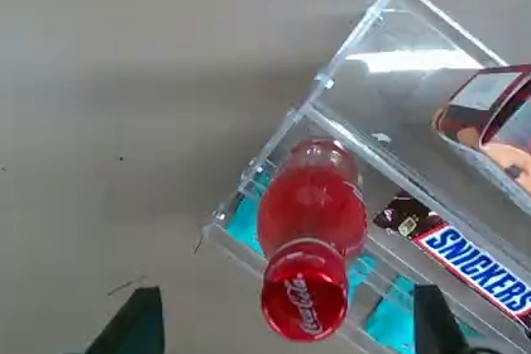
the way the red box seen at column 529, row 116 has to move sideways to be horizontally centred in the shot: left.
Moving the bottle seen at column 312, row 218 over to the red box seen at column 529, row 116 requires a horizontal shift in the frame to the right.
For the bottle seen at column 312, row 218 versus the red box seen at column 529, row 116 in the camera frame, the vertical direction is down.
